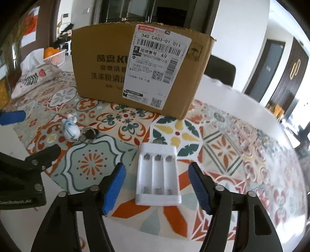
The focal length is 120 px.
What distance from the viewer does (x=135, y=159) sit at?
149 mm

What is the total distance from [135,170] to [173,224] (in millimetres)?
78

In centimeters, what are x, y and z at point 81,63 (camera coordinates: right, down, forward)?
(-13.6, -12.7, 15.5)

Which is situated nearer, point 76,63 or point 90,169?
point 90,169

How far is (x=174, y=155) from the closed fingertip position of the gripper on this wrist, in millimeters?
30

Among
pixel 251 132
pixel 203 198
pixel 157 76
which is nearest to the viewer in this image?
pixel 203 198

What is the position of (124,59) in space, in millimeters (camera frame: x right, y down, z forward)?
(-48, -109, 147)

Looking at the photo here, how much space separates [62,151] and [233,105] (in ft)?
1.486

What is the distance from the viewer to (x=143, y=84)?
0.575 ft

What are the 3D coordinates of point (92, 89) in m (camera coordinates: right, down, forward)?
(-0.125, -0.086, 0.197)

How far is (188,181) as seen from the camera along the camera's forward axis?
13.9cm

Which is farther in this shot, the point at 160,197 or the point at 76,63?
the point at 76,63

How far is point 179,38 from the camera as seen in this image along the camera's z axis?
11.4cm

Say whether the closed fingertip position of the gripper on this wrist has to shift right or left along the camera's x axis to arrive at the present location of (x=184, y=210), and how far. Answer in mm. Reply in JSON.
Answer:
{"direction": "right", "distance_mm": 30}

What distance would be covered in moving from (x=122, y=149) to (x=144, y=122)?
0.063 metres

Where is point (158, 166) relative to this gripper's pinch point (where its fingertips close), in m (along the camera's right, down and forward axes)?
(0.001, 0.003, 0.009)

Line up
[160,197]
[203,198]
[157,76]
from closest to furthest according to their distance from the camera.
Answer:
[203,198]
[160,197]
[157,76]

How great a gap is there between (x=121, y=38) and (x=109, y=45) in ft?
0.075

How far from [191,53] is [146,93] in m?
0.095

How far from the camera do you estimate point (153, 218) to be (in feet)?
0.337

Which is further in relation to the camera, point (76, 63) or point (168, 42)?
point (76, 63)

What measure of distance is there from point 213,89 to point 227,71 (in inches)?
14.10

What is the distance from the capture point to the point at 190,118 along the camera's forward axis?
0.227 m

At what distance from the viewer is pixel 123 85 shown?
0.182m

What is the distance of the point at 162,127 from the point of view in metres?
0.197

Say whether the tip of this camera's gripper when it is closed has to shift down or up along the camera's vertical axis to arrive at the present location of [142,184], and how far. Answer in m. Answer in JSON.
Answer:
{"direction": "down", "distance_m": 0.018}
